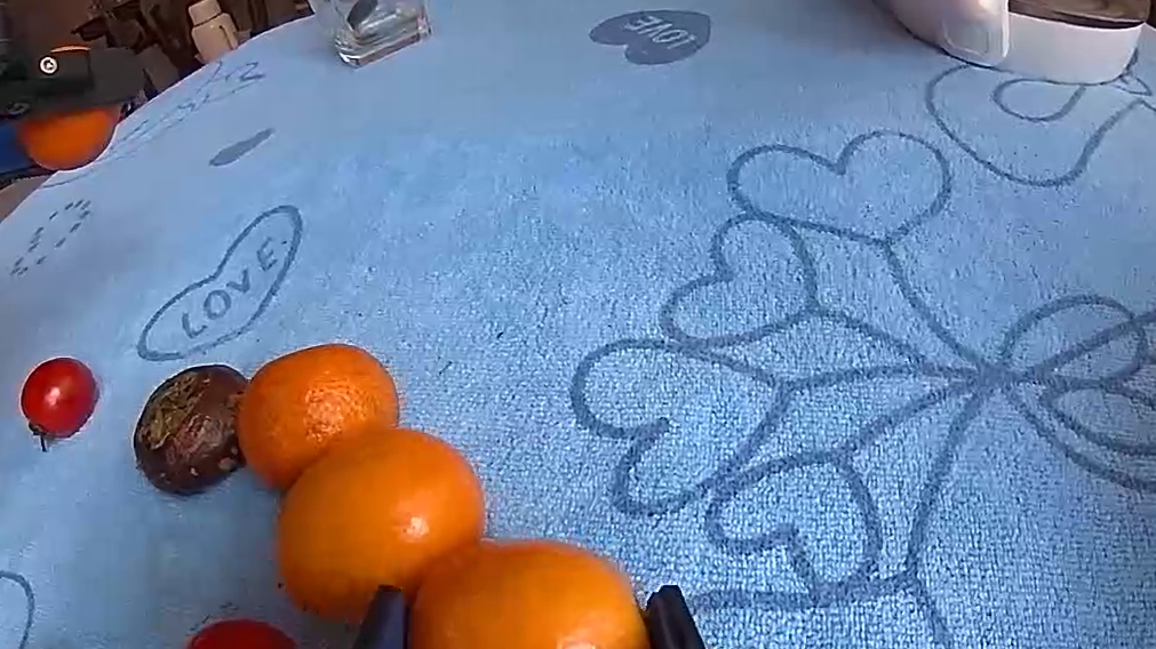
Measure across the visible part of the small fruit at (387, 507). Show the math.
Actual size ≈ 4.4 cm
Endpoints: (285, 589), (457, 451)
Apparent size = √((457 − 285)² + (589 − 451)²) = 221 px
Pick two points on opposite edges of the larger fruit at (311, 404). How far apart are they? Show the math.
Actual size ≈ 3.8 cm
Endpoints: (241, 445), (382, 365)
Apparent size = √((382 − 241)² + (445 − 365)²) = 162 px
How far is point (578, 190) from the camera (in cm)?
22.6
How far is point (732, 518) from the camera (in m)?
0.139
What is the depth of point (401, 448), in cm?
13.4
